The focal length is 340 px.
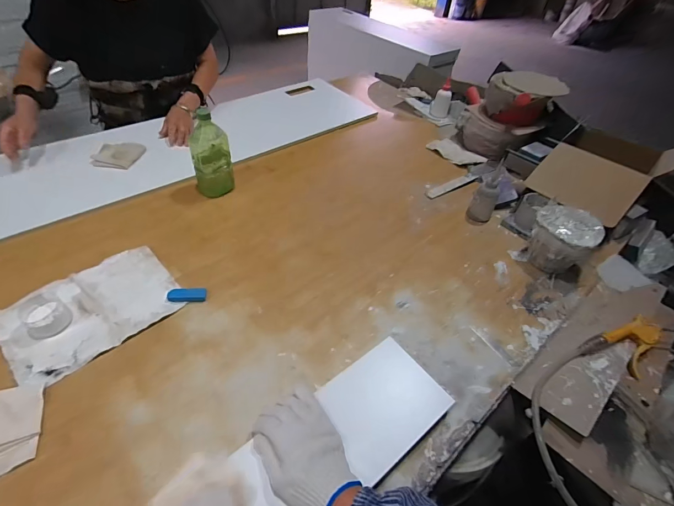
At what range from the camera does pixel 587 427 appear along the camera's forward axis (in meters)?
0.535

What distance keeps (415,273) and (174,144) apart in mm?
813

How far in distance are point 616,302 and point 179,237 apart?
0.969 m

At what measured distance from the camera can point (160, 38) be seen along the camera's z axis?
1.083 metres

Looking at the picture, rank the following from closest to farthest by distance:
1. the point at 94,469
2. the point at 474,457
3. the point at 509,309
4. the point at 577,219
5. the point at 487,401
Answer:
1. the point at 94,469
2. the point at 487,401
3. the point at 474,457
4. the point at 509,309
5. the point at 577,219

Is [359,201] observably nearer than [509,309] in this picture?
No

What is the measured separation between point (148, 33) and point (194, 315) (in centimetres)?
96.8

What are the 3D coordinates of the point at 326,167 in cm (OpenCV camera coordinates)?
(-3.1, -25.9, 104.1)

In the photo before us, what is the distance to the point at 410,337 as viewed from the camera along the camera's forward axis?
64.5 cm

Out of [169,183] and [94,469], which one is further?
[169,183]

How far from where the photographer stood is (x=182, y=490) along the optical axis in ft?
1.345

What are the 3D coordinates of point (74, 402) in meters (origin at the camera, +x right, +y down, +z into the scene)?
(-0.401, 0.227, 0.522)

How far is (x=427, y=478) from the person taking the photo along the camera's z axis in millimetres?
491

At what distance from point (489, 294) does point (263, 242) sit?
516mm

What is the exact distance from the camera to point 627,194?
918 millimetres

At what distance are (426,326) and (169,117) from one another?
3.174 ft

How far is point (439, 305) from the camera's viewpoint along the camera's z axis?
27.78 inches

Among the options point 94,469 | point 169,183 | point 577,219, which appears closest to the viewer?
point 94,469

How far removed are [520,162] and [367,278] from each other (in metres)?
0.754

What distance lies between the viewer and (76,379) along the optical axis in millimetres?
545

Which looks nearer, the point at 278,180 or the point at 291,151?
the point at 278,180

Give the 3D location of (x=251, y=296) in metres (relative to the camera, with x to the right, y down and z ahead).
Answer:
(-0.172, 0.087, 0.685)

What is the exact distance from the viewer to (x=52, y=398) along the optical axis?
1.711 ft
